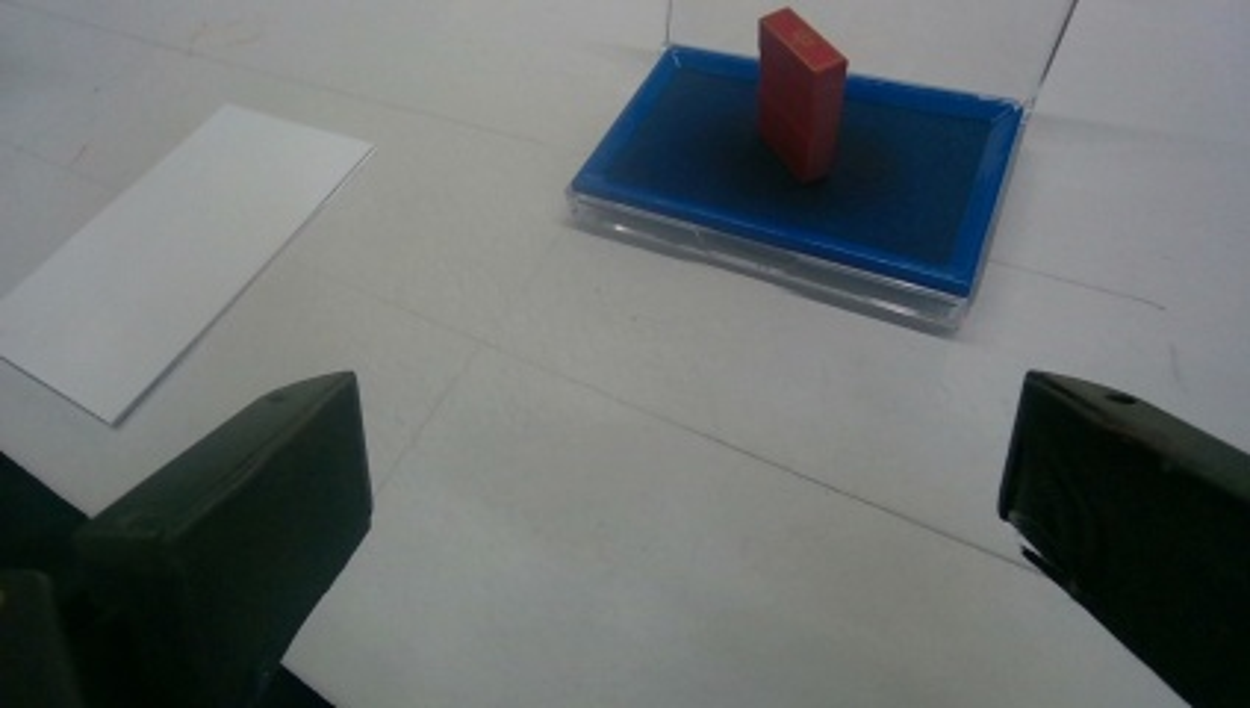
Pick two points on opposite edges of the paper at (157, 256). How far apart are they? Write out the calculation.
Actual size: about 14.8 cm
Edges: (39, 382), (284, 122)
Apparent size = sqrt((284 - 39)^2 + (382 - 122)^2) = 357 px
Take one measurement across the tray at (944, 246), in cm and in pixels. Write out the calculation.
Actual size: about 13.1 cm
Edges: (616, 117), (988, 220)
Apparent size = sqrt((988 - 616)^2 + (220 - 117)^2) = 386 px
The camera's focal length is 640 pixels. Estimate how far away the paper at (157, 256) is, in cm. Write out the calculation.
Distance from the camera = focal length * actual size / apparent size = 640 * 14.8 / 357 = 26.5 cm
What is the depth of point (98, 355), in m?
0.24
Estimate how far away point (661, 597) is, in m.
0.17
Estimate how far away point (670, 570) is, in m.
0.17
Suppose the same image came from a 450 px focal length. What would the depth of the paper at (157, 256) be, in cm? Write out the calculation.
Distance from the camera = focal length * actual size / apparent size = 450 * 14.8 / 357 = 18.7 cm
